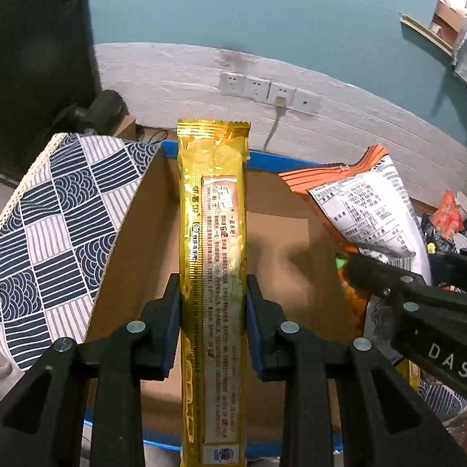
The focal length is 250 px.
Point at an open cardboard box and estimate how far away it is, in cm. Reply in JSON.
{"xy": [276, 236], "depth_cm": 34.0}
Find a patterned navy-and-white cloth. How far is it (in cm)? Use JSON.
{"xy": [53, 228], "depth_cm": 32.3}
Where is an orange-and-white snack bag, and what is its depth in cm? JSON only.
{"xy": [368, 204], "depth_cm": 10.8}
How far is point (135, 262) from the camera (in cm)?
24.5
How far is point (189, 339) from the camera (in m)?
0.097
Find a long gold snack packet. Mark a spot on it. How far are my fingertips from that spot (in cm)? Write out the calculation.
Where the fingertips would meet: at (210, 281), depth ≈ 13.1 cm
Long gold snack packet: at (213, 228), depth ≈ 10.8 cm
Ahead = object depth - fingertip depth = 10.8 - 13.1 = -2.3 cm
Right of the fingertips ≈ 0.2 cm
Down from the fingertips ≈ -3.0 cm
Total distance = √(ahead² + right² + down²) = √((-2.3)² + 0.2² + (-3.0)²) = 3.8 cm
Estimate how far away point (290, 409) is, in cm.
4.7
